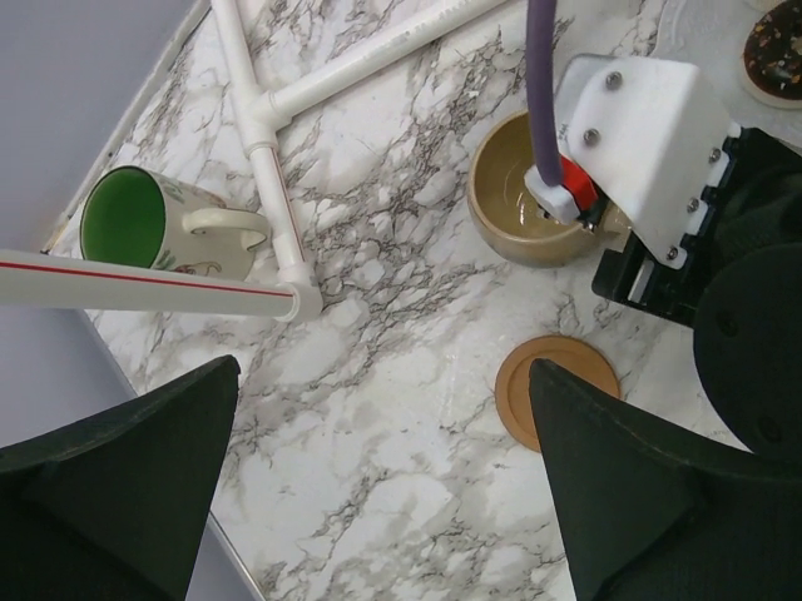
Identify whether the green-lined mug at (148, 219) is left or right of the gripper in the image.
From what I can see, left.
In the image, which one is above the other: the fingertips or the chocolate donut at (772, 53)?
The chocolate donut at (772, 53) appears above the fingertips in the image.
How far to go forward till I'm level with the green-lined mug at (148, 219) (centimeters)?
Approximately 26.9 centimeters.
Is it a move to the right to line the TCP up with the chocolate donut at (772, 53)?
Yes.
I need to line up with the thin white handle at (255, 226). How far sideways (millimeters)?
118 millimeters to the left.
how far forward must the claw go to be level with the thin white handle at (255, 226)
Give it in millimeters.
Around 232 millimeters forward.
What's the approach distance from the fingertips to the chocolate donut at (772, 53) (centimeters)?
23.6 centimeters more.
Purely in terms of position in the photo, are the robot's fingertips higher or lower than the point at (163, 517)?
The robot's fingertips are higher in the photo.
